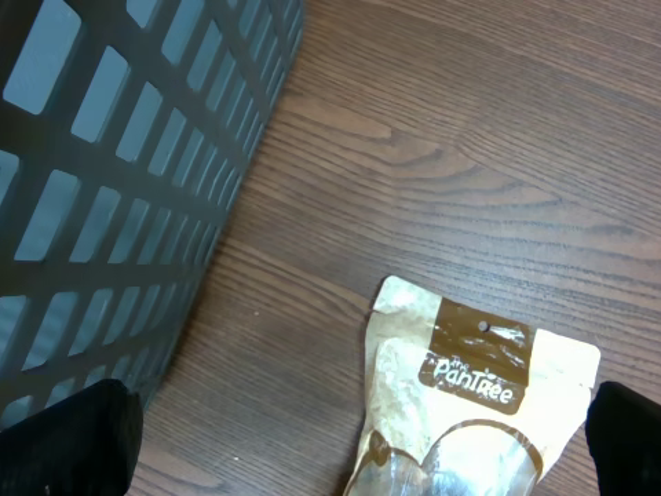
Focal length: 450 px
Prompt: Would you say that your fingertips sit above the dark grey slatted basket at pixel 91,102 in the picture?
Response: no

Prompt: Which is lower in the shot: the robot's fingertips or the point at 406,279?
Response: the robot's fingertips

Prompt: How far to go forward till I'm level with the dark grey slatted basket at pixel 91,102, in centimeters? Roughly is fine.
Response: 6 centimeters

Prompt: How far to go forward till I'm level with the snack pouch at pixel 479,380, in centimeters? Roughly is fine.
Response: 16 centimeters

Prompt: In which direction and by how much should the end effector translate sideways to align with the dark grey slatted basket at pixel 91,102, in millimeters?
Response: left: 71 millimeters

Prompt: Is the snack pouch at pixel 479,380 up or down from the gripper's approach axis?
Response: down

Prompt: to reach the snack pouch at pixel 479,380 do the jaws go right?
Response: yes

